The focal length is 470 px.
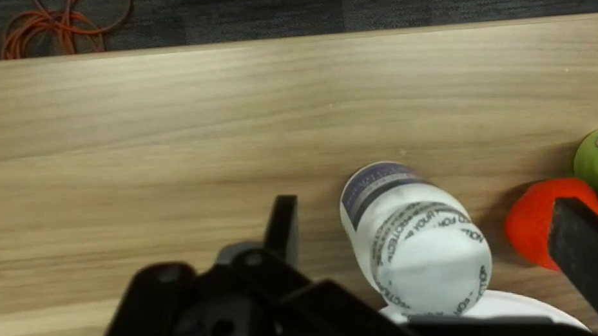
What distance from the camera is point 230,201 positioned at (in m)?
0.236

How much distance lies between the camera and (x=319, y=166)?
23.4 centimetres

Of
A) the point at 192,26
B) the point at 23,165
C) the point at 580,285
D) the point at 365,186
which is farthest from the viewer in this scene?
the point at 192,26

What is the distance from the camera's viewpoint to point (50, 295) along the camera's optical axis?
24.1 cm

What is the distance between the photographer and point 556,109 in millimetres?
231

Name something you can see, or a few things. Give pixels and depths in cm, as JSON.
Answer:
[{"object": "white bottle", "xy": [418, 254], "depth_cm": 15.4}]

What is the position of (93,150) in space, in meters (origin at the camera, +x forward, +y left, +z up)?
(0.229, 0.096, 0.008)

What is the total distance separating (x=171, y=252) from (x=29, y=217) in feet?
0.219

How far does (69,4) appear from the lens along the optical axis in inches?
49.00

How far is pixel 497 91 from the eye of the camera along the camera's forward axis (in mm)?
229

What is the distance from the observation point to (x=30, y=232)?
23.5 cm

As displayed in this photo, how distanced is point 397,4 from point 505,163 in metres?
1.130

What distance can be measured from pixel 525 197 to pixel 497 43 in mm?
77

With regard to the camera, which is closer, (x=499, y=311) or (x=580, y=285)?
(x=580, y=285)

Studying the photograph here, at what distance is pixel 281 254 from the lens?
125 millimetres

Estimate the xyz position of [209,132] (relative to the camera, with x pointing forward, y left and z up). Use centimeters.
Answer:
(22.9, 4.2, 1.7)

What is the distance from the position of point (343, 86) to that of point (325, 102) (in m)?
0.012

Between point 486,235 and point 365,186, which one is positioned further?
point 486,235
